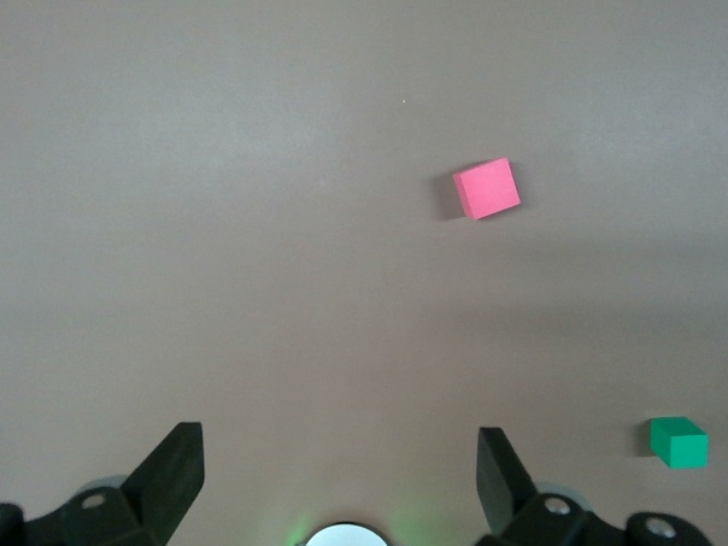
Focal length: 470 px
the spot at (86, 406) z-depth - 28.2in.
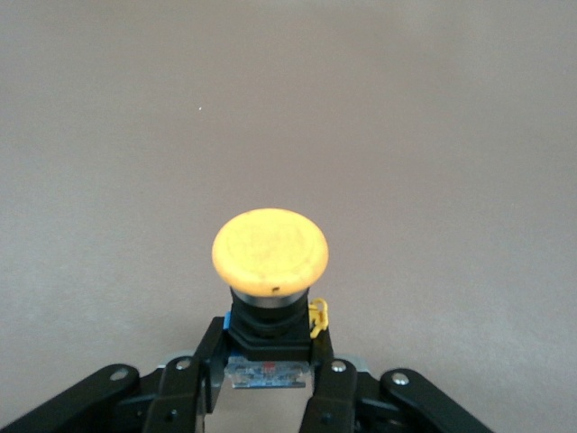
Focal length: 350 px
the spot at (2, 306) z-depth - 9.9in.
